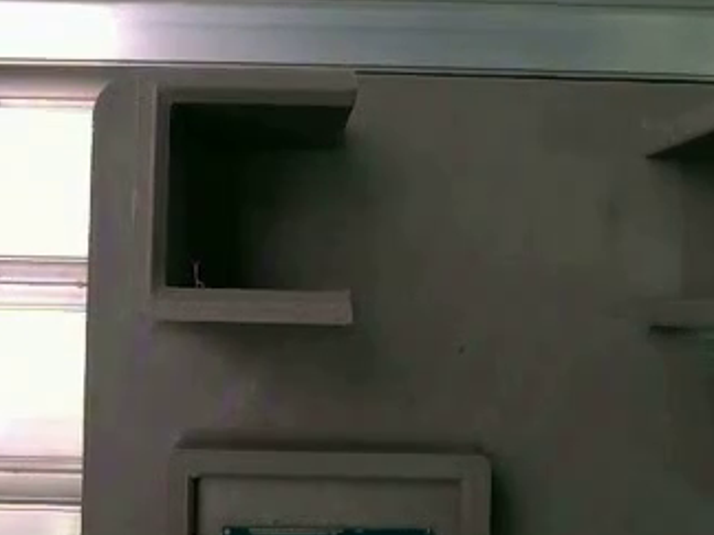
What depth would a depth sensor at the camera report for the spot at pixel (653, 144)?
17.5 cm.
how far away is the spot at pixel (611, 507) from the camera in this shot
17.4 cm.
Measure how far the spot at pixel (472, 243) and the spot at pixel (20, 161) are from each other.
9.2 cm.
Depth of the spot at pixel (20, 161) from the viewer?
17.2 cm.
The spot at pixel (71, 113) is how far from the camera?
17.3 cm.
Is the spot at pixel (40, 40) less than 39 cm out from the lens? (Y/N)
Y.
